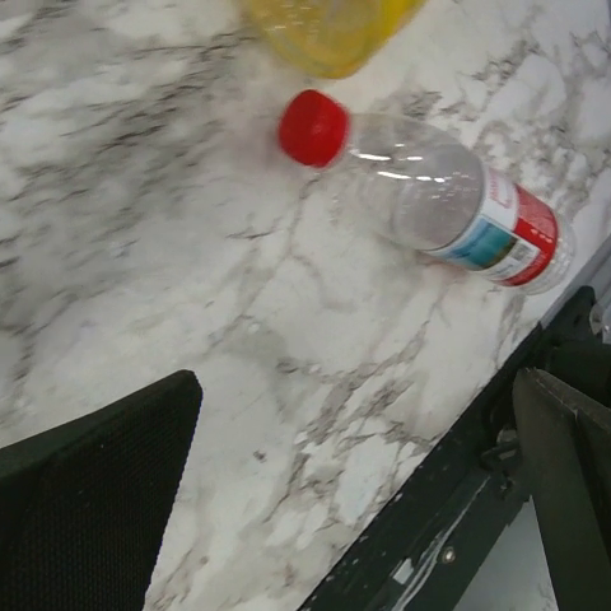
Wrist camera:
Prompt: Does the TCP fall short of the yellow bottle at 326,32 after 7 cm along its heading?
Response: Yes

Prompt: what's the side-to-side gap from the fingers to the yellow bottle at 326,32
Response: 0.6 in to the left

